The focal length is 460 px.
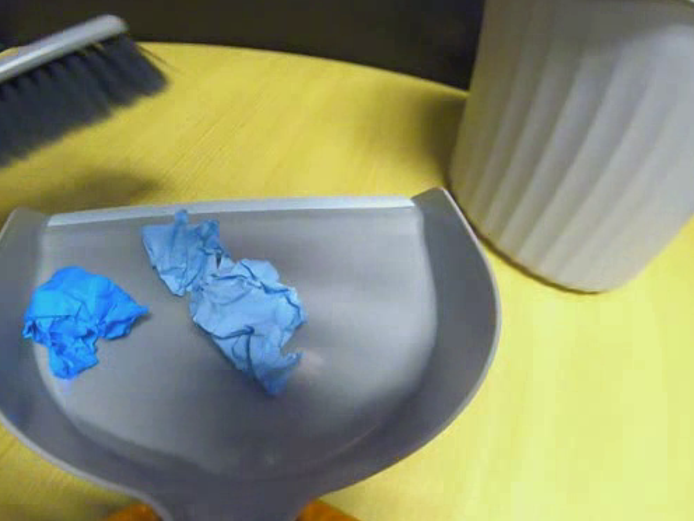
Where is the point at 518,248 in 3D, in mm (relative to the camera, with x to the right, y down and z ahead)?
(117, -11, 286)

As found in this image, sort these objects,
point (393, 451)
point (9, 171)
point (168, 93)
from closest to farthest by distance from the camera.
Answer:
point (393, 451)
point (9, 171)
point (168, 93)

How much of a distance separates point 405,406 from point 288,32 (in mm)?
487

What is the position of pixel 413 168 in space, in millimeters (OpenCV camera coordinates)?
(56, -82, 350)

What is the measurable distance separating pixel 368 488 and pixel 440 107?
0.415m

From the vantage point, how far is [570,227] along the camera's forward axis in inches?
9.97

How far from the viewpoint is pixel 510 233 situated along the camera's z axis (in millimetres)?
286

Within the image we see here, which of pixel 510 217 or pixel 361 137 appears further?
pixel 361 137

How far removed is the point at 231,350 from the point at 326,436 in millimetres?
52

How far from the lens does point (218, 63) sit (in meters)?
0.455

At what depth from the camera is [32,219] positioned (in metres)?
0.165

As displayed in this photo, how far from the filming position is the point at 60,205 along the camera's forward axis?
26.0cm

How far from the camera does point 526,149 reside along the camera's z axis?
9.78 inches

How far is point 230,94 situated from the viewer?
1.308ft

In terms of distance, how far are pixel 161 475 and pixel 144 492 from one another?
17mm

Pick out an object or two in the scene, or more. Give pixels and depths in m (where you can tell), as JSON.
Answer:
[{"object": "garbage bin", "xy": [599, 108]}, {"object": "blue paper trash", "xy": [221, 294], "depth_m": 0.174}]

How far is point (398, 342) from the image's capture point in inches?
6.96

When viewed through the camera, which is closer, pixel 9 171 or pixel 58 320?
pixel 58 320
